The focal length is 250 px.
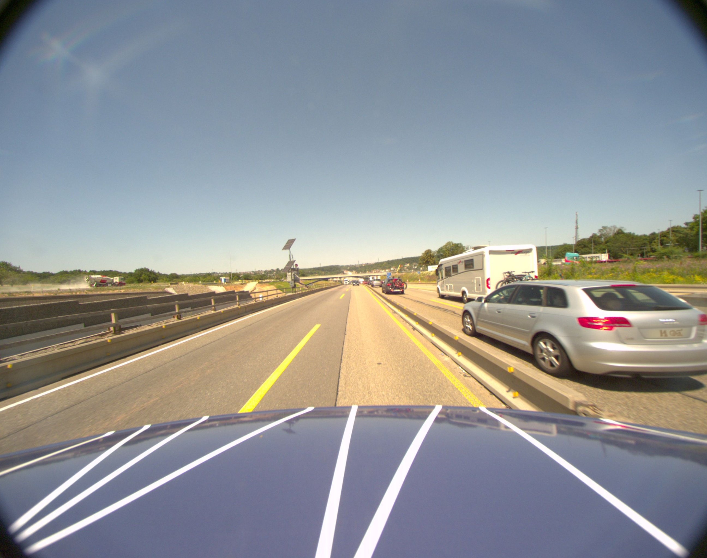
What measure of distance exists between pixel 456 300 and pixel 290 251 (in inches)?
703

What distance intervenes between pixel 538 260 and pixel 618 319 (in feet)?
27.9

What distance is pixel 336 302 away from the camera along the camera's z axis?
17.9 metres

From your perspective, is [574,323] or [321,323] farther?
[321,323]

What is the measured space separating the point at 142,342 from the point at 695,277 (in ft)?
96.0

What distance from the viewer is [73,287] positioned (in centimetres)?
6668

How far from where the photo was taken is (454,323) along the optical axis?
8.61 m

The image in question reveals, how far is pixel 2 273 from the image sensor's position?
7698cm

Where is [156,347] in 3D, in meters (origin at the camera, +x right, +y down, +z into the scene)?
(-5.17, 1.71, 6.48)

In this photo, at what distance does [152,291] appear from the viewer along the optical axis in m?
77.4

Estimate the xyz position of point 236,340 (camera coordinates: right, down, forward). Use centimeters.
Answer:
(-340, 168, 714)

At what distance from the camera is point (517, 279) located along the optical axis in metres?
10.2

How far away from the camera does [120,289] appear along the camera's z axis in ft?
243

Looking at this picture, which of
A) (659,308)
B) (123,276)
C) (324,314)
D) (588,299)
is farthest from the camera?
(123,276)

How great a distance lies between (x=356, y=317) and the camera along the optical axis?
35.1ft

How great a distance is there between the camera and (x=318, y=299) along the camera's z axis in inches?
800

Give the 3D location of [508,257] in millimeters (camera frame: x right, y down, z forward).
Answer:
(6289, -1002, 10162)

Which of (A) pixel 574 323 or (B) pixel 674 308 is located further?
(A) pixel 574 323

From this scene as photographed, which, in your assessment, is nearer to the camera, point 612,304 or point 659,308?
point 659,308

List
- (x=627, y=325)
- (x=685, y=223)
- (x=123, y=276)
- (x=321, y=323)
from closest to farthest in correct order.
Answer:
(x=627, y=325) → (x=321, y=323) → (x=685, y=223) → (x=123, y=276)

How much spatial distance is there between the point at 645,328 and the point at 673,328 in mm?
175

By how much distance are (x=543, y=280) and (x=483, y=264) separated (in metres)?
2.27

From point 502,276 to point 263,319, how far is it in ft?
33.5
